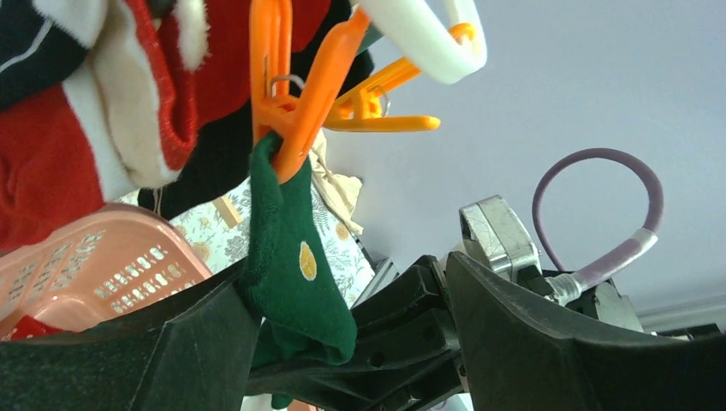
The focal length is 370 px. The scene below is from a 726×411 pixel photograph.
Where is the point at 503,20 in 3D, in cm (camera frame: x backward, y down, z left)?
(-61.9, -32.1, -23.6)

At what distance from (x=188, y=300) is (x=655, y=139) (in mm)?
736

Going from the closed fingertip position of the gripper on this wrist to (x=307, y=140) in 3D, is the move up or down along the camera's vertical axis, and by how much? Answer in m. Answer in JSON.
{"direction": "up", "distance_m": 0.040}

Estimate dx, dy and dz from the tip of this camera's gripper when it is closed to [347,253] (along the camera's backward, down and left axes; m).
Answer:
(-0.629, 0.073, 0.035)

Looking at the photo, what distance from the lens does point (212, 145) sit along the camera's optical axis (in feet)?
0.893

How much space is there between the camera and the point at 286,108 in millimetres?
116

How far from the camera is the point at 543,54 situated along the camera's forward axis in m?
0.615

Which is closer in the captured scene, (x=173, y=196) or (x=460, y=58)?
(x=460, y=58)

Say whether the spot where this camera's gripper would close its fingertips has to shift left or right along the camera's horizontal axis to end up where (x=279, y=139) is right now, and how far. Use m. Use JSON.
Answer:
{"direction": "left", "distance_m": 0.025}

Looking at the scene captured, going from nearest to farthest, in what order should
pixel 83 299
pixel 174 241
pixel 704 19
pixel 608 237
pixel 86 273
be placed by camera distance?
pixel 174 241
pixel 86 273
pixel 83 299
pixel 704 19
pixel 608 237

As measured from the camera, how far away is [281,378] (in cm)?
20.5

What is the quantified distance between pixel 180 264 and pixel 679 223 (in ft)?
2.517

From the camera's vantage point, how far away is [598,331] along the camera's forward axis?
0.069 meters

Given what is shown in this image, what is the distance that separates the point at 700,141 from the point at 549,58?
266mm

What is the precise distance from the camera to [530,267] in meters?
0.173

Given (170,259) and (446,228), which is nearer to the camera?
(170,259)

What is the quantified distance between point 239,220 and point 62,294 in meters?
0.239

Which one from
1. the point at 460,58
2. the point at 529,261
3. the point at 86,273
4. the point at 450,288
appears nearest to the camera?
the point at 460,58

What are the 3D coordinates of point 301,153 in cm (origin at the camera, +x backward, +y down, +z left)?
(-11.7, -1.8, 2.0)

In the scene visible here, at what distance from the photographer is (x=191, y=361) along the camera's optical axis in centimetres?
8.0

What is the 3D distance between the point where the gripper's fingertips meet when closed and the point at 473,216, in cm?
7.1

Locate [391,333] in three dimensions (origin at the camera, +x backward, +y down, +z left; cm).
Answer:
(-20.2, 6.8, -1.5)

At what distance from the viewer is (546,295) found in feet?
0.548

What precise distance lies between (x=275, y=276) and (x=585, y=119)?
2.212 ft

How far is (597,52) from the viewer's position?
0.583m

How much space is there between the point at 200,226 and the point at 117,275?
0.182 m

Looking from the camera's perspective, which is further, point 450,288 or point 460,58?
point 450,288
